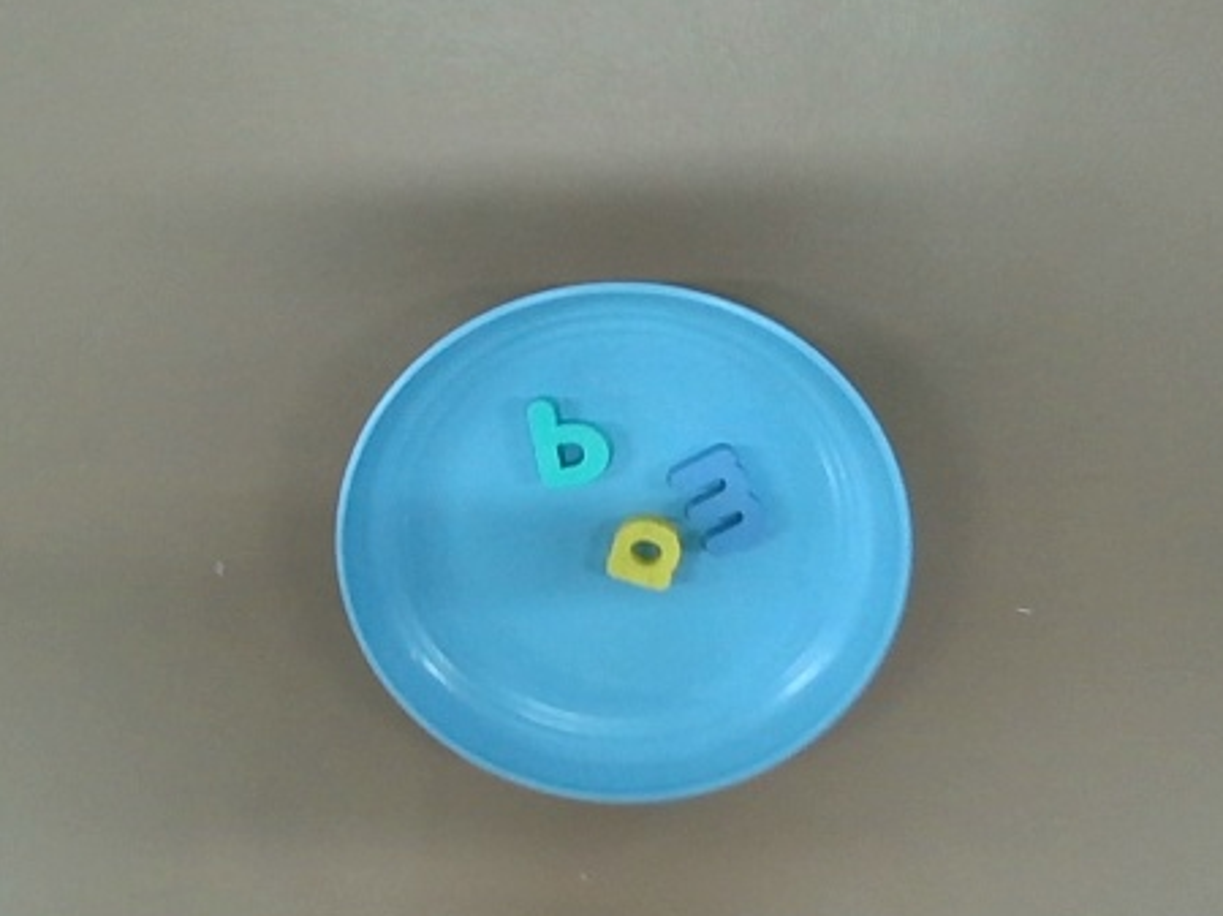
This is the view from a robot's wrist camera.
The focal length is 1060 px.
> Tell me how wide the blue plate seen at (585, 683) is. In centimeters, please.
19.6 cm
